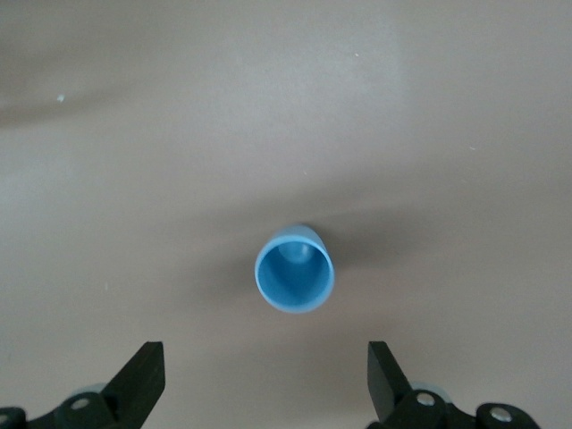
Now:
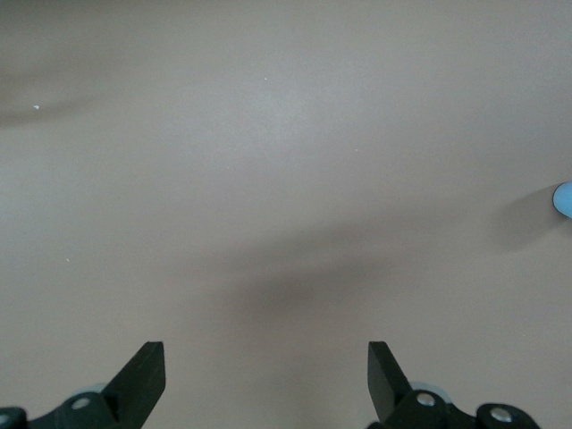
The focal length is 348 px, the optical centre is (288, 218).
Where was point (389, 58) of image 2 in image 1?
[529, 22]
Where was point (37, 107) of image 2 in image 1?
[61, 99]
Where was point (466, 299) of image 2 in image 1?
out of view
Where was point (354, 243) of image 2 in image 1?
[462, 267]
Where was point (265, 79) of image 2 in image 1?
[357, 55]
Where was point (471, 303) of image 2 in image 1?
out of view
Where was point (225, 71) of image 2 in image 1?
[303, 45]
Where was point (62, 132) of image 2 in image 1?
[92, 131]
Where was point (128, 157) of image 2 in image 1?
[176, 161]
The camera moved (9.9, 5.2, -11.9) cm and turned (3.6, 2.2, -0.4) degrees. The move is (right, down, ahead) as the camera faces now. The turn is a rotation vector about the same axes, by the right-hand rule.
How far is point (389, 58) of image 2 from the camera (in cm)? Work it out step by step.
Same point in image 1: (529, 22)
Lens distortion: small
With the camera's turn undone = (529, 22) rotated by (-3.6, -2.2, 0.4) degrees = (504, 56)
Disparity in x = 504 - 389 = 115 px
Pixels from centre = 504 - 288 = 216 px
Depth = (focal length * move right - pixels from centre * move ahead) / disparity = (348 * 9.9 - 216 * (-11.9)) / 115 = (3445.2 - (-2570.4)) / 115 = 6015.6 / 115 = 52.3 cm
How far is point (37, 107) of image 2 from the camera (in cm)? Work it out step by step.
Same point in image 1: (61, 99)
Lens distortion: small
With the camera's turn undone = (61, 99) rotated by (-3.6, -2.2, 0.4) degrees = (47, 119)
Disparity in y = 119 - 107 = 12 px
Pixels from centre = 119 - 218 = -99 px
Depth = (focal length * move down - pixels from centre * move ahead) / disparity = (348 * 5.2 - (-99) * (-11.9)) / 12 = (1809.6 - 1178.1) / 12 = 631.5 / 12 = 52.6 cm
